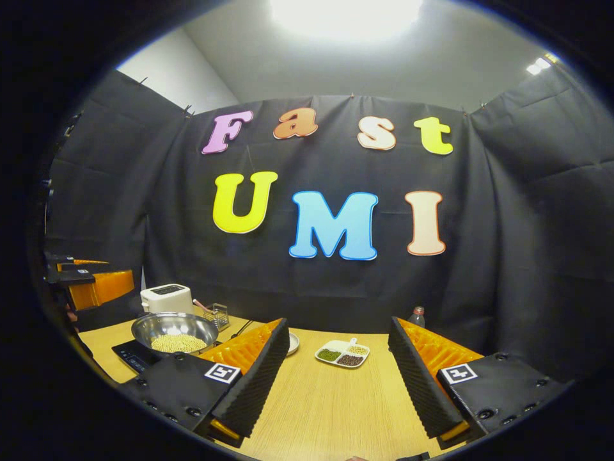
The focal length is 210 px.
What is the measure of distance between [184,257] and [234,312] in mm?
428

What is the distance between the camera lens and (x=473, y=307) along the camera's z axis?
0.611 m

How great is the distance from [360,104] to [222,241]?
1110mm

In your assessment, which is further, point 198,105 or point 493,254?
point 198,105

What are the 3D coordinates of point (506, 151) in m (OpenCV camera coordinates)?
(0.847, -0.418, 0.512)

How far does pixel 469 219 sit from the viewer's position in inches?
27.01

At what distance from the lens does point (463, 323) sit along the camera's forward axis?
62.6cm

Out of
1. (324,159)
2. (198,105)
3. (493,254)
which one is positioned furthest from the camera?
(198,105)

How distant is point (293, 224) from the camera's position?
2.886ft

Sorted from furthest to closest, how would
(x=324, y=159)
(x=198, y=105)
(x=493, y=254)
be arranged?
(x=198, y=105)
(x=324, y=159)
(x=493, y=254)

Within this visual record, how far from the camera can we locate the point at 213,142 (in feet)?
3.482

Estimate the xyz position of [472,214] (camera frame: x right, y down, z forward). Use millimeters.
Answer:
(713, -85, 680)

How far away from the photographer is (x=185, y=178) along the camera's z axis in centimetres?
102.9

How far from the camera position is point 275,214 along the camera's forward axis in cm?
90.3

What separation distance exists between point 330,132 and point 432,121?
0.582 meters

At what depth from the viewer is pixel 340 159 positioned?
35.01 inches

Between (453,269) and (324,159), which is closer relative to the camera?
(453,269)

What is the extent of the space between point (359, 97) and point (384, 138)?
0.402 metres

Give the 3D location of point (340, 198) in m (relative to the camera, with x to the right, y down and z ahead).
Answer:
(0.141, -0.154, 0.855)

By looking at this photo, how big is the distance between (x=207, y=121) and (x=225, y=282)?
1.165 meters

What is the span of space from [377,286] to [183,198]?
112.4 centimetres

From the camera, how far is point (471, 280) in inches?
25.06
